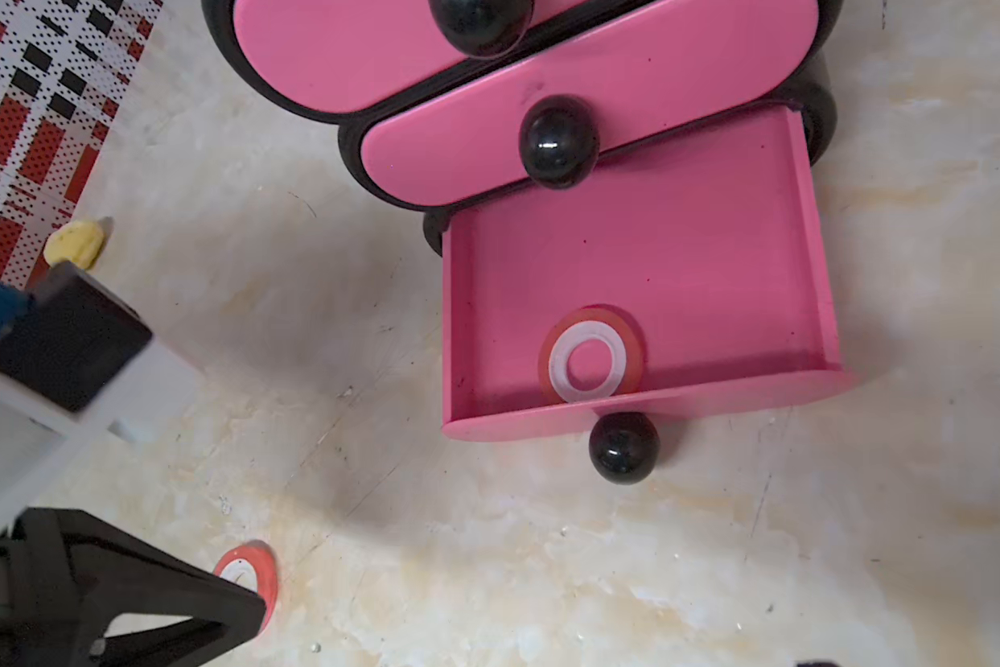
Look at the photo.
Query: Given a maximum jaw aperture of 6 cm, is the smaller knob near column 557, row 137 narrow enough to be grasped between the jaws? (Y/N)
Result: Y
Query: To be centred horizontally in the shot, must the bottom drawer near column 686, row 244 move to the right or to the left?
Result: left
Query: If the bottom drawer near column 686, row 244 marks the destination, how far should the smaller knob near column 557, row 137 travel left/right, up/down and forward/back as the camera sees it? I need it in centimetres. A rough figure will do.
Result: right 7 cm, down 2 cm, forward 7 cm
